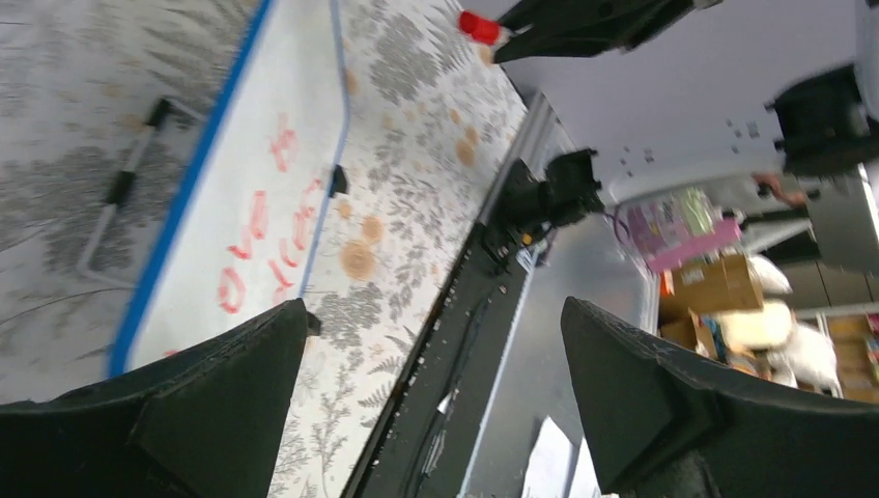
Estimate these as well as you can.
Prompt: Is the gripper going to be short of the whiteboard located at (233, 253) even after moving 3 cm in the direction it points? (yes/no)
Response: Yes.

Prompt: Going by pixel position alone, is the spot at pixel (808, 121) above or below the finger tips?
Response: Above.

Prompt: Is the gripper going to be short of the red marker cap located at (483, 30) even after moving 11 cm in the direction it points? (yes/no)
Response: Yes.

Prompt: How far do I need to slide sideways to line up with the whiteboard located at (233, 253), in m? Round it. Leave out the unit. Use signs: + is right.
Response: -0.11

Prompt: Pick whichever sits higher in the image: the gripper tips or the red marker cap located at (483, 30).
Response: The red marker cap located at (483, 30).

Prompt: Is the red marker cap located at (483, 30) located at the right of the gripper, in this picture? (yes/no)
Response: Yes.

